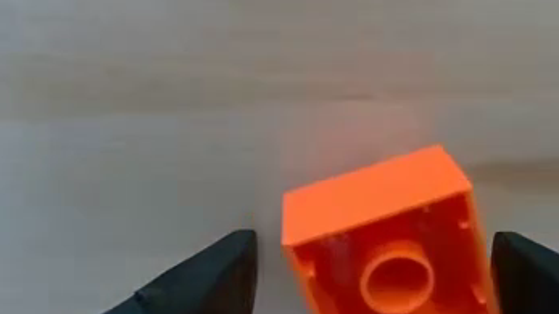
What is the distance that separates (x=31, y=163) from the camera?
0.354 ft

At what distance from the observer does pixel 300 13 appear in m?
0.095

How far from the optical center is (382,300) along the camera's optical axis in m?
0.089

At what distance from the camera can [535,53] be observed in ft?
0.314

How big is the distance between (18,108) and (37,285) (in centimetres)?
4.0

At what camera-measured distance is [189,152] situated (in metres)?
0.106

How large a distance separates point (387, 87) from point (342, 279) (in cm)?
3.7

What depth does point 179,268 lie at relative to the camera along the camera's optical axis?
0.086 metres

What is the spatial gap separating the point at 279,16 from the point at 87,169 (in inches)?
1.92

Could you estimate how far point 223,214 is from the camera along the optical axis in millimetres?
111

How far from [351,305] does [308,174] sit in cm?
2.8

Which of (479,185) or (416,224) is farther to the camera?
(479,185)

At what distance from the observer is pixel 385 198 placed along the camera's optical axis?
8.9 cm

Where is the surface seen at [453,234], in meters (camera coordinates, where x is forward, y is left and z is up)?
(0.086, -0.030, -0.013)

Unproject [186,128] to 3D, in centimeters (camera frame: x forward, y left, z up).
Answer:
(10.4, 1.8, 0.6)

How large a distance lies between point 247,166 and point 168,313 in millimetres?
42

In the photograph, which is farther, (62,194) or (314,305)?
(62,194)

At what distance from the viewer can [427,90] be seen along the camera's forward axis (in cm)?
9.9

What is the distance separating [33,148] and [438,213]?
7.8 cm

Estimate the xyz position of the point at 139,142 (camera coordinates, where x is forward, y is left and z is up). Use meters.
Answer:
(0.106, 0.027, 0.003)
